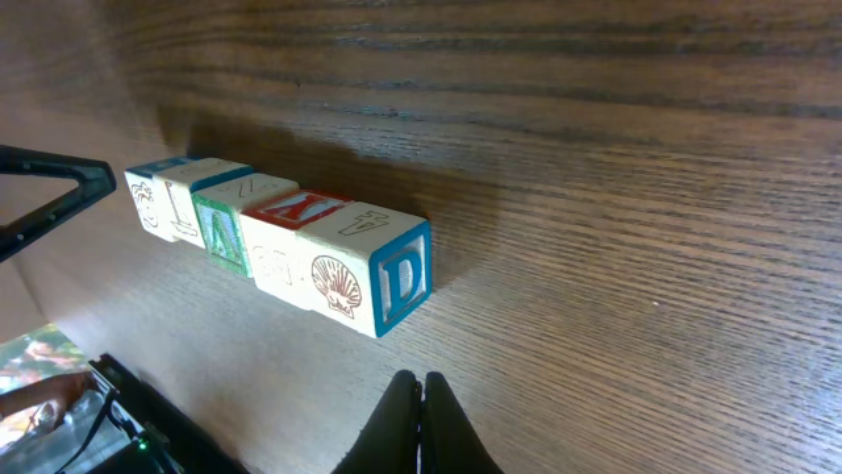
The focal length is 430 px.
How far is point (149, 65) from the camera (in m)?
0.208
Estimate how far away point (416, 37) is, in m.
0.116
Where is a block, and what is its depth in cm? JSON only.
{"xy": [220, 202], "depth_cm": 15.4}
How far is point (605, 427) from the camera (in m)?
0.127
